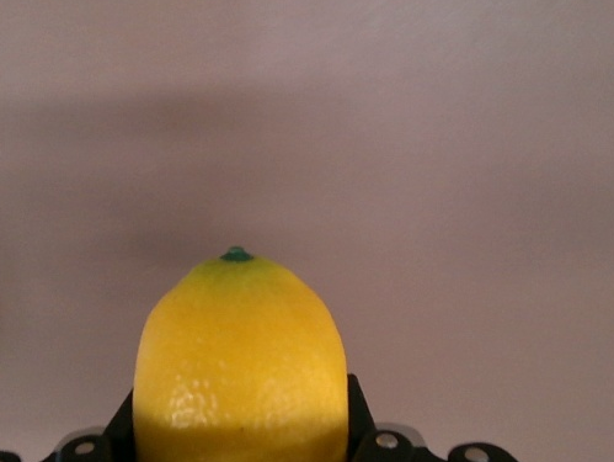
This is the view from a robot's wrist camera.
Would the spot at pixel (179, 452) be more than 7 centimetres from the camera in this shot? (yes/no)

Yes.

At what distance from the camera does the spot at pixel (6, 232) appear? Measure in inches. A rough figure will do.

14 inches.

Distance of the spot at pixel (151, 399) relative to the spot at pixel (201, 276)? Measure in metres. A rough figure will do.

0.03 metres.

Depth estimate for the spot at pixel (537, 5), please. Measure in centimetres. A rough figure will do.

31 centimetres.

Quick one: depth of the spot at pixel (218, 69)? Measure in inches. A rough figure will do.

13 inches.

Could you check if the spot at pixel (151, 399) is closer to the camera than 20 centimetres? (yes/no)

Yes.

